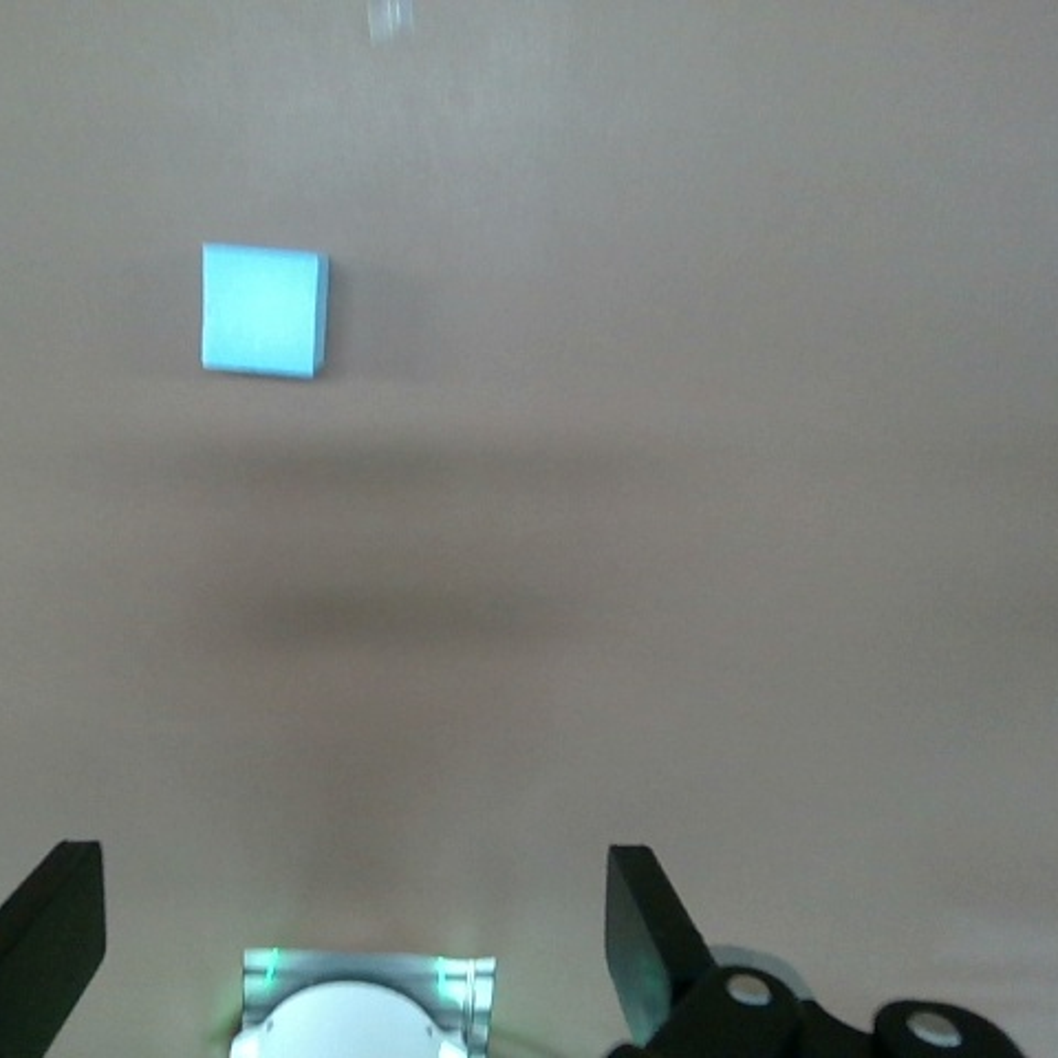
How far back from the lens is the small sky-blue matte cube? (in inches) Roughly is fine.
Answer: 17
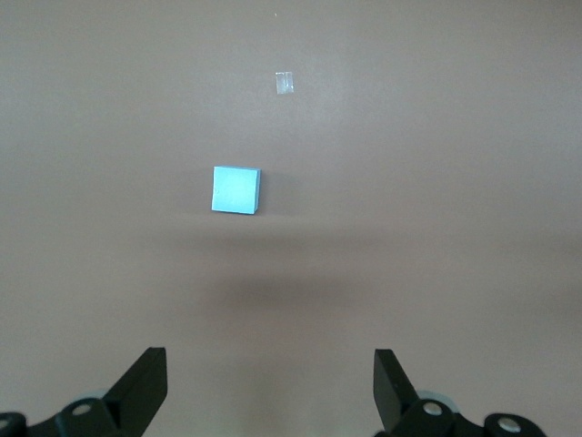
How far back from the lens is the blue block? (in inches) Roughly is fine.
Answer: 19
